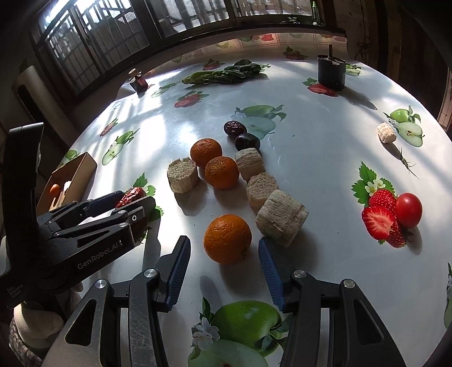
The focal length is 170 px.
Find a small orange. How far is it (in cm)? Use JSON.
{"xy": [228, 235], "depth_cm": 10.7}
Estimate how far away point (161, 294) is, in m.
0.07
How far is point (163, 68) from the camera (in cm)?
51.0
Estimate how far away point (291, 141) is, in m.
0.18
